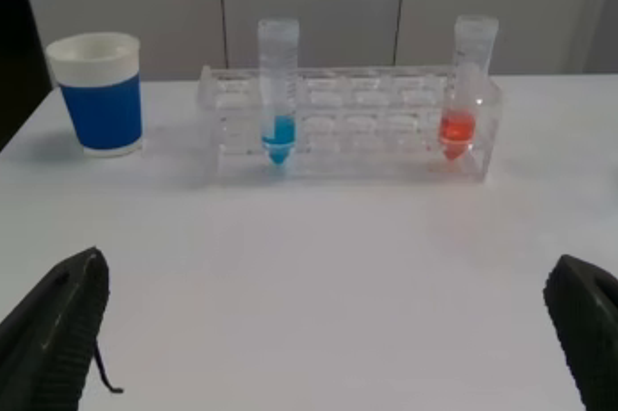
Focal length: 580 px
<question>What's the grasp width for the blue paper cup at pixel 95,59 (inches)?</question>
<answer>roughly 2.4in</answer>
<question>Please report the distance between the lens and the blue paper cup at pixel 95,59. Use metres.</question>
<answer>roughly 0.461m</answer>
